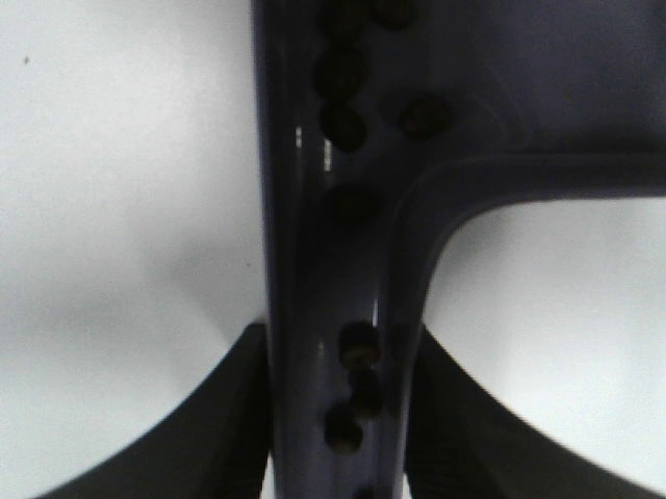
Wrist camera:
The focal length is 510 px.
The distance from the camera to pixel (439, 104) is 11.9 centimeters.
The estimated depth of pixel (131, 427) from the camera is 13.1 centimeters.
The coffee beans seen at (343, 125) sits 11.6 centimeters from the camera.
Between pixel (563, 345) and pixel (582, 47), the one more in the foreground is pixel (582, 47).
Pixel (59, 70) sits 9.9 centimeters from the camera.
The coffee beans seen at (343, 125) lies at a distance from pixel (563, 345) of about 8.5 centimeters.
